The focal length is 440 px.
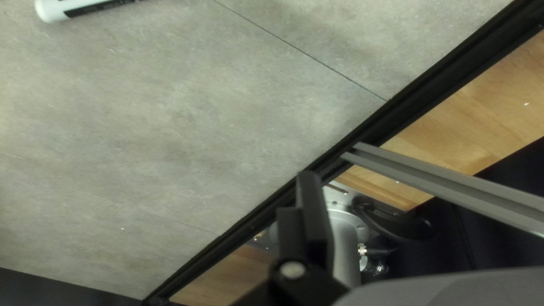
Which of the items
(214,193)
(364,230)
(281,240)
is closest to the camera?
(281,240)

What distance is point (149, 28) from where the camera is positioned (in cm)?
32.9

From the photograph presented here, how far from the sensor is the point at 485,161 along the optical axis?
0.43 meters

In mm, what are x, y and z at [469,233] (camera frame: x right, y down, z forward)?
(251, 102, 543)

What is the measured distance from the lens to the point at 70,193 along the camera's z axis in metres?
0.51

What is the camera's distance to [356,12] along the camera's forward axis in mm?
308

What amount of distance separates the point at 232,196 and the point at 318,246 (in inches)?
15.56

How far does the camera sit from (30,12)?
324mm

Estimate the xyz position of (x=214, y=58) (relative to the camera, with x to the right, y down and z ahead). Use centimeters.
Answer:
(-4.4, -7.4, 34.6)

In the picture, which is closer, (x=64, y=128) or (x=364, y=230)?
(x=64, y=128)

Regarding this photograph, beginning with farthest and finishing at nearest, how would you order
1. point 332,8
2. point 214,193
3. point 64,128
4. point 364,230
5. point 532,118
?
point 364,230
point 214,193
point 64,128
point 532,118
point 332,8

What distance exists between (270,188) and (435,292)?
1.336 ft

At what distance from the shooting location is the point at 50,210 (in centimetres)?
54.8

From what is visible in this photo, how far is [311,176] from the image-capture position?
0.14 meters

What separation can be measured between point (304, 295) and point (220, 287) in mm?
657

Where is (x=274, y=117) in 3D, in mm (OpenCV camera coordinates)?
(3, -32, 393)

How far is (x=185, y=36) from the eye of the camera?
0.33 meters

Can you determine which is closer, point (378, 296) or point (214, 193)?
point (378, 296)

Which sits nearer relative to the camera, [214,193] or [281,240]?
[281,240]

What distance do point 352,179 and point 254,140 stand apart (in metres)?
0.12

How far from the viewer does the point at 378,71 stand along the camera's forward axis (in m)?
0.35

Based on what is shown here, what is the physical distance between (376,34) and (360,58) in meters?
0.02
